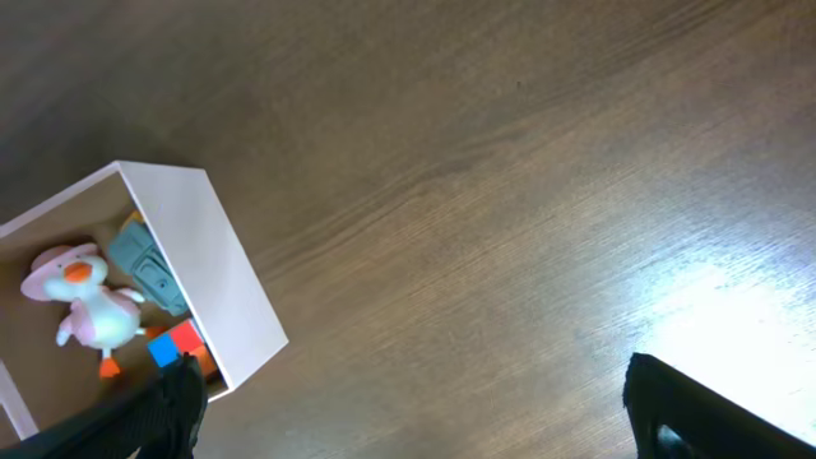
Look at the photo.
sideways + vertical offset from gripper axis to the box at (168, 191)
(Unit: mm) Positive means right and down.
[-191, 39]
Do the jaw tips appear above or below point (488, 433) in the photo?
above
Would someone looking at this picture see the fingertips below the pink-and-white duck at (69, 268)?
yes
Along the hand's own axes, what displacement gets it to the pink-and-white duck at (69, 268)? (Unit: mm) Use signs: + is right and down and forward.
[-299, 112, 242]
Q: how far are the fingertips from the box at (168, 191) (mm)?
309
